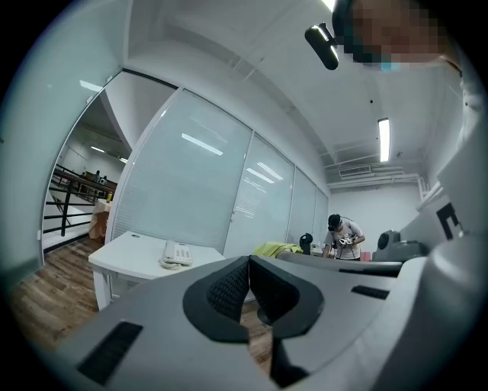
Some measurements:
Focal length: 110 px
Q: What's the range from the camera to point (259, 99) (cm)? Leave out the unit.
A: 164.4
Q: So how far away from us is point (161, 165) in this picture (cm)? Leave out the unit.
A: 84.8
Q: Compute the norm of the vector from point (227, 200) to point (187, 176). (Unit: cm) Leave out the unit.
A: 45.5
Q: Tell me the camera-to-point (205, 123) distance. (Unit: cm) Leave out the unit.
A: 109.8
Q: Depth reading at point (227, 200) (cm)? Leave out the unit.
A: 118.8
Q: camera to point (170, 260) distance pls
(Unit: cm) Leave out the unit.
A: 45.5
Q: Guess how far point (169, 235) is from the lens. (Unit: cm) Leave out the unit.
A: 84.9
